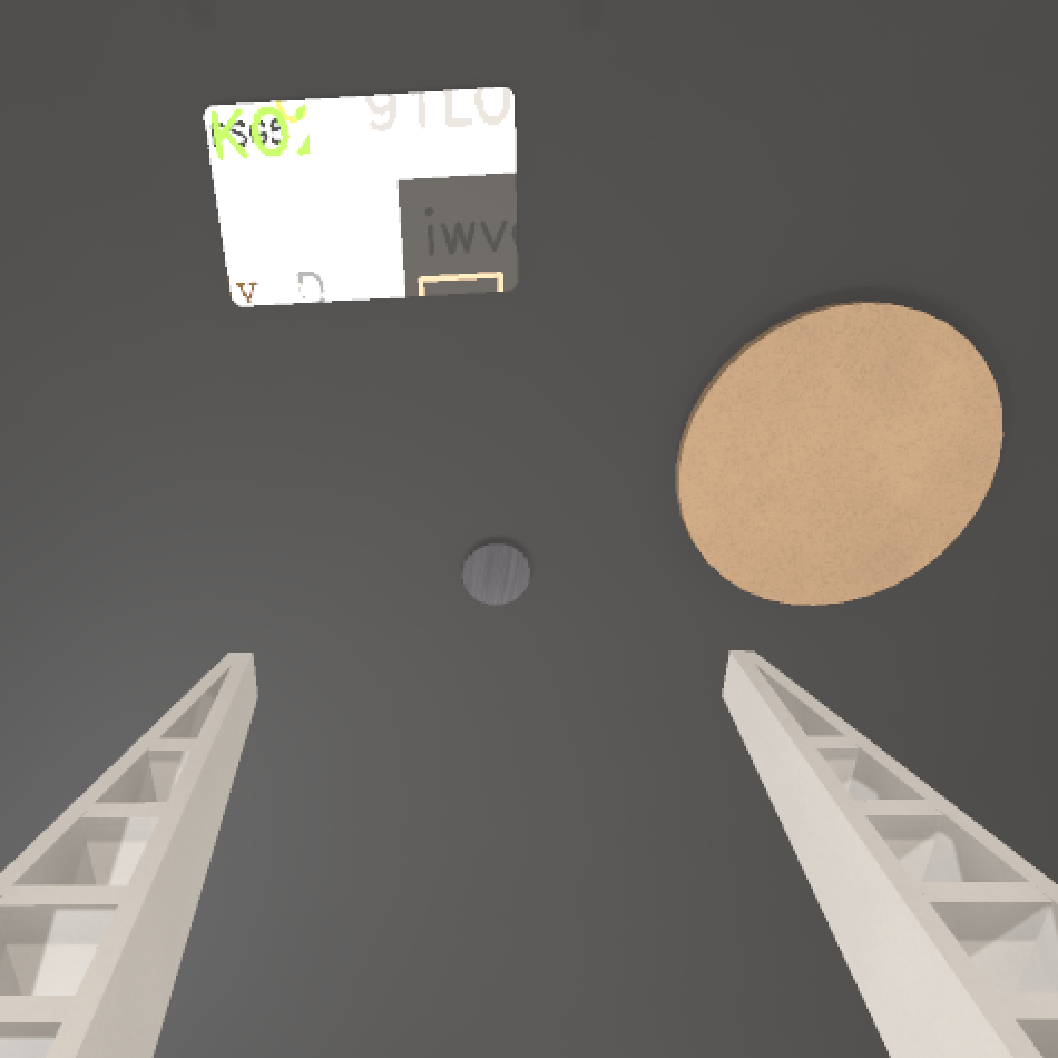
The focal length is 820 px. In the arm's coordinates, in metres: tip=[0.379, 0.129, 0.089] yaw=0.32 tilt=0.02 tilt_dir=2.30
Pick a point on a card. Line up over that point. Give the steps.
Card: pixel (366, 194)
Where the gripper would land: (471, 468)
Offset right in the picture ≈ -0.031 m
Offset up in the picture ≈ 0.082 m
Picture right, in the arm's axes = (cos(yaw), sin(yaw)) = (cos(0.32), sin(0.32)) = (0.949, 0.315)
Picture up, in the arm's axes = (-sin(yaw), cos(yaw)) = (-0.315, 0.949)
Move = offset right × picture right + offset up × picture up = -0.031 × (0.949, 0.315) + 0.082 × (-0.315, 0.949) = (-0.055, 0.068) m
New position = tip + move = (0.379, 0.129) + (-0.055, 0.068) = (0.324, 0.197) m
Length of the move = √((-0.055)² + 0.068²) = 0.087 m
Lined up before moving (within 0.02 m)? 0.087 ≥ 0.02, so no
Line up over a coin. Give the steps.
Coin: pixel (495, 573)
Where the gripper would land: (471, 468)
Offset right in the picture ≈ 0.009 m
Offset up in the picture ≈ -0.038 m
Picture right, in the arm's axes = (cos(yaw), sin(yaw)) = (cos(0.32), sin(0.32)) = (0.949, 0.315)
Picture up, in the arm's axes = (-sin(yaw), cos(yaw)) = (-0.315, 0.949)
Move = offset right × picture right + offset up × picture up = 0.009 × (0.949, 0.315) + (-0.038) × (-0.315, 0.949) = (0.021, -0.033) m
New position = tip + move = (0.379, 0.129) + (0.021, -0.033) = (0.400, 0.096) m
Length of the move = √(0.021² + (-0.033)²) = 0.039 m
Lined up before moving (within 0.02 m)? 0.039 ≥ 0.02, so no
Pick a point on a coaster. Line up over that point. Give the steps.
Coaster: pixel (838, 453)
Where the gripper would land: (471, 468)
Offset right in the picture ≈ 0.117 m
Offset up in the picture ≈ 0.006 m
Picture right, in the arm's axes = (cos(yaw), sin(yaw)) = (cos(0.32), sin(0.32)) = (0.949, 0.315)
Picture up, in the arm's axes = (-sin(yaw), cos(yaw)) = (-0.315, 0.949)
Move = offset right × picture right + offset up × picture up = 0.117 × (0.949, 0.315) + 0.006 × (-0.315, 0.949) = (0.109, 0.043) m
New position = tip + move = (0.379, 0.129) + (0.109, 0.043) = (0.488, 0.172) m
Length of the move = √(0.109² + 0.043²) = 0.117 m
Lined up before moving (within 0.02 m)? 0.117 ≥ 0.02, so no
